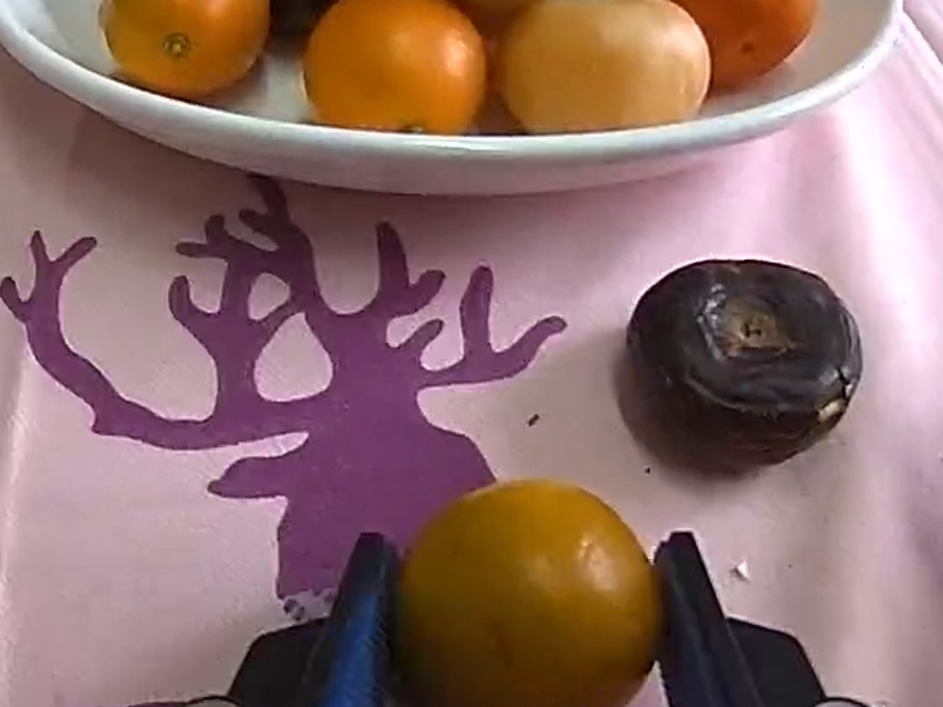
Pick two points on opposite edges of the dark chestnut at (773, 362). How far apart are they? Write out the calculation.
Real span ≈ 4.1 cm
Opposite edges: (630, 362), (861, 362)
Span in pixels = 861 − 630 = 231 px
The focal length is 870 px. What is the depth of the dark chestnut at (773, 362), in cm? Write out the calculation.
Distance = focal length × real span ÷ span in pixels = 870 × 4.1 ÷ 231 = 15.4 cm
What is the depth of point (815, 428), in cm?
13.7
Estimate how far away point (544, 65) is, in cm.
15.5
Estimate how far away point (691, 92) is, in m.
0.161
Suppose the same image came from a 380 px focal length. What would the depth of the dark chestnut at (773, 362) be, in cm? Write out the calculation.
Distance = focal length × real span ÷ span in pixels = 380 × 4.1 ÷ 231 = 6.7 cm
